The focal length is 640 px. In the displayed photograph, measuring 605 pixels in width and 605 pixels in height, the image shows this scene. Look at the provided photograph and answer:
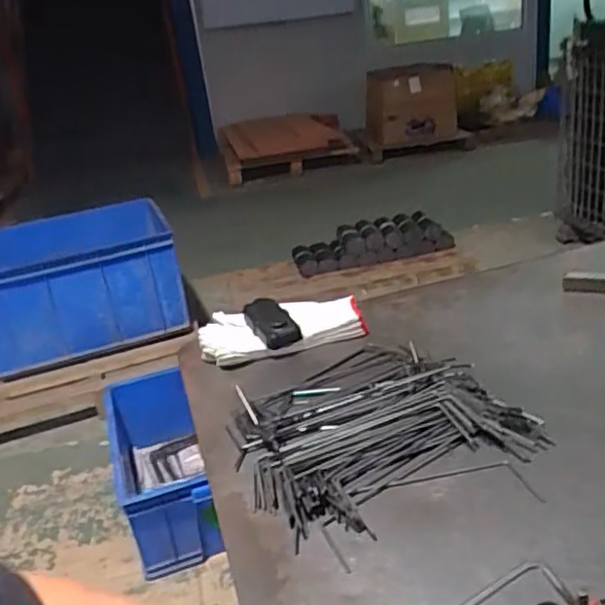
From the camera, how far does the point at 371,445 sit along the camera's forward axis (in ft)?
2.026

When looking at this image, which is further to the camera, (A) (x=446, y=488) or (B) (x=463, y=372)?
(B) (x=463, y=372)

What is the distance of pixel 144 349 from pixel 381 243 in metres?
1.026

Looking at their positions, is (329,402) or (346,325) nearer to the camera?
(329,402)

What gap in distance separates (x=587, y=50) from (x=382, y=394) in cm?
219.4

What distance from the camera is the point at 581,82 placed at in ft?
8.193

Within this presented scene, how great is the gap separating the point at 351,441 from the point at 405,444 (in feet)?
0.172

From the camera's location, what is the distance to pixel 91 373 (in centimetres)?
211.0

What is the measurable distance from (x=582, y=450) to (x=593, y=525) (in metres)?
0.094

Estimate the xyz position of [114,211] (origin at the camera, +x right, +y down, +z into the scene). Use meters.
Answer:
(-0.642, -0.310, 2.182)

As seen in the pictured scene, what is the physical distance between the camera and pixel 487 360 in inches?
28.15

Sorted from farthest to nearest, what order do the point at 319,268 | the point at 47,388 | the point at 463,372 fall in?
1. the point at 319,268
2. the point at 47,388
3. the point at 463,372

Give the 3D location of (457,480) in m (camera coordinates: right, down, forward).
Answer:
(0.140, 0.160, 0.575)

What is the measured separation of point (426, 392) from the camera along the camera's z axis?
0.661 meters

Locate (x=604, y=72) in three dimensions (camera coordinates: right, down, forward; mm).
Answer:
(1101, -839, 2331)

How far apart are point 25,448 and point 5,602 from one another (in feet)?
6.301

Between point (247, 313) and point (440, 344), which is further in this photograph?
point (247, 313)

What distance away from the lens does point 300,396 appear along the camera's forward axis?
2.371 ft

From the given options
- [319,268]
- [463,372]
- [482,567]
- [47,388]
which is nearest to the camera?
[482,567]

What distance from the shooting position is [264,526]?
56.7 centimetres

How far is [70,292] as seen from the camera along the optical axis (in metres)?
2.157

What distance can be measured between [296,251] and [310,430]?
6.624 feet

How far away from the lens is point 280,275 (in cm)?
257.3
